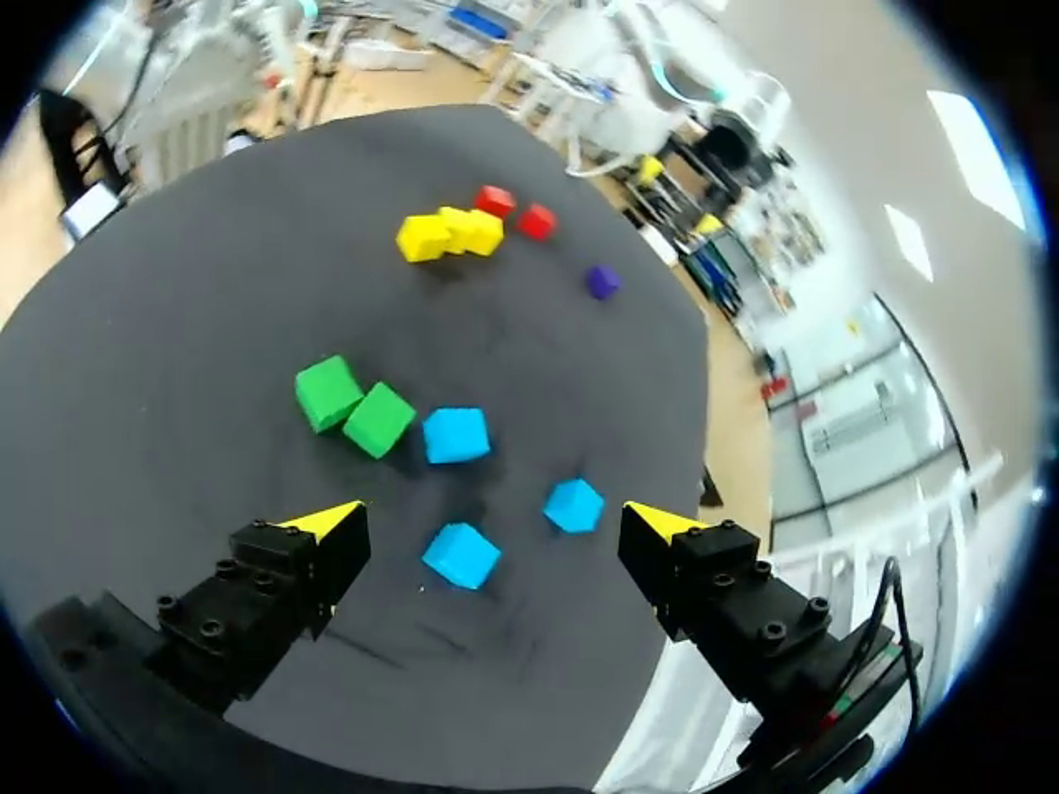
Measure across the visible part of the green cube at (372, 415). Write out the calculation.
Actual size ~ 3.0 cm
Opposite edges: (358, 403), (399, 437)
Apparent size = sqrt((399 - 358)**2 + (437 - 403)**2) = 53 px
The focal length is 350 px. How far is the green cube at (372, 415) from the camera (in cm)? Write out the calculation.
Distance = focal length * actual size / apparent size = 350 * 3.0 / 53 = 19.8 cm
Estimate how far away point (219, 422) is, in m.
0.16
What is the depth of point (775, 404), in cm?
352.3
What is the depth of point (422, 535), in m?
0.20
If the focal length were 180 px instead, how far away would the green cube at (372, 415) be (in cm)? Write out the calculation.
Distance = focal length * actual size / apparent size = 180 * 3.0 / 53 = 10.2 cm
